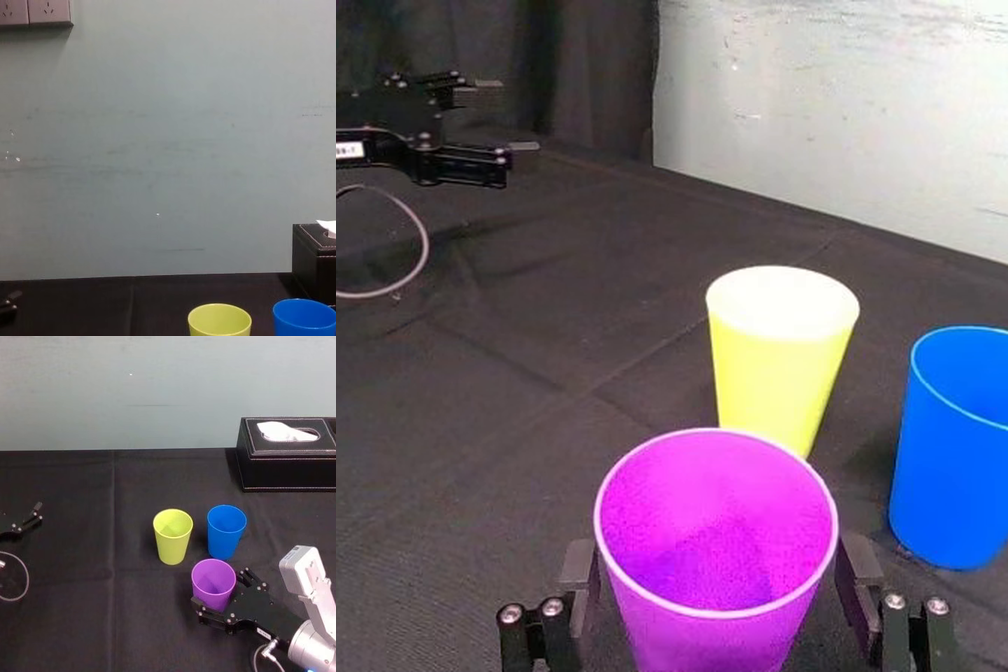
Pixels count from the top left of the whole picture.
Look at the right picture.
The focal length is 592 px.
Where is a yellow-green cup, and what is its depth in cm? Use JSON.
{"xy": [780, 352], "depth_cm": 22.5}
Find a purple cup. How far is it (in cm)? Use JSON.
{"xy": [718, 555], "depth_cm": 20.5}
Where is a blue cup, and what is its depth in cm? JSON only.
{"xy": [996, 440], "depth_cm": 18.3}
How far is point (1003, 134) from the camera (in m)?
0.66
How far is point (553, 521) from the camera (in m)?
0.25
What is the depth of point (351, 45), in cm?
69.1
